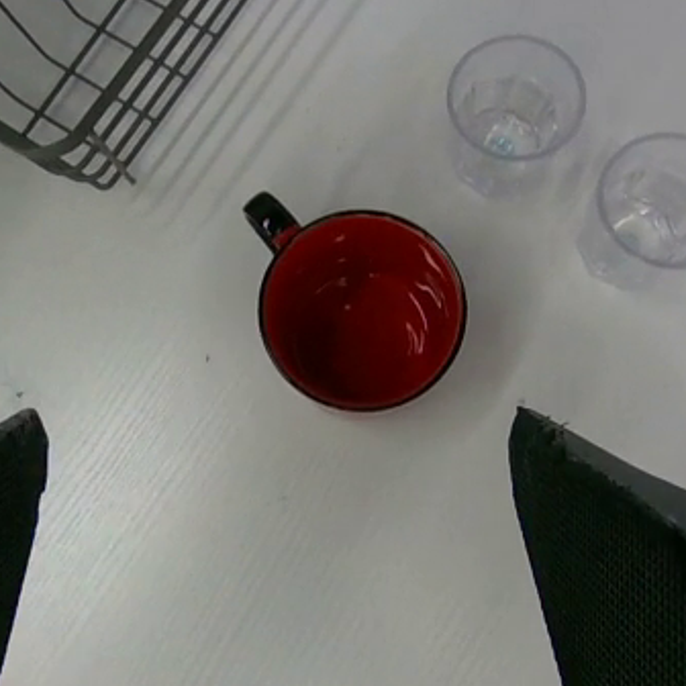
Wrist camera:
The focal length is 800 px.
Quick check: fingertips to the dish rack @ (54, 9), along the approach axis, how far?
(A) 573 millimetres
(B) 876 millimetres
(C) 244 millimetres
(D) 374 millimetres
D
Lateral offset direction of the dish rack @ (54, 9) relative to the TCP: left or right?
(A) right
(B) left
B
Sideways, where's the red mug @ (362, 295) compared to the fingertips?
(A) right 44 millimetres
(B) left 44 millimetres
A
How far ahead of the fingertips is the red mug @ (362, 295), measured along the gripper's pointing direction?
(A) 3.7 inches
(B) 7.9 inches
B
